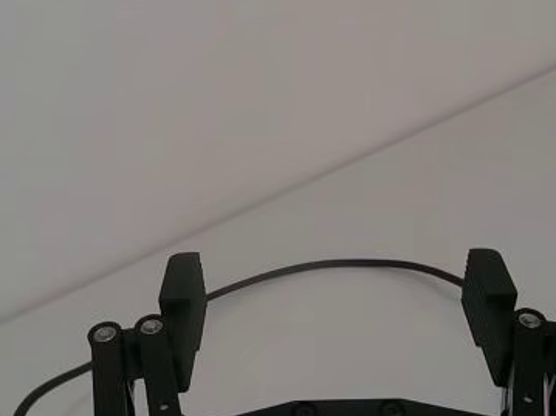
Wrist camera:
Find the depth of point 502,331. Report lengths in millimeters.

145

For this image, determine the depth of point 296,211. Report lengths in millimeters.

486

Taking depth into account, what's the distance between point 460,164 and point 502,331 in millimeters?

372

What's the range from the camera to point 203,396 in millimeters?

333

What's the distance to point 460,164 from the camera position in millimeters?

498

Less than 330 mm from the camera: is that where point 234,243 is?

No

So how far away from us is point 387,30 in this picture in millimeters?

501

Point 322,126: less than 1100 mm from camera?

Yes

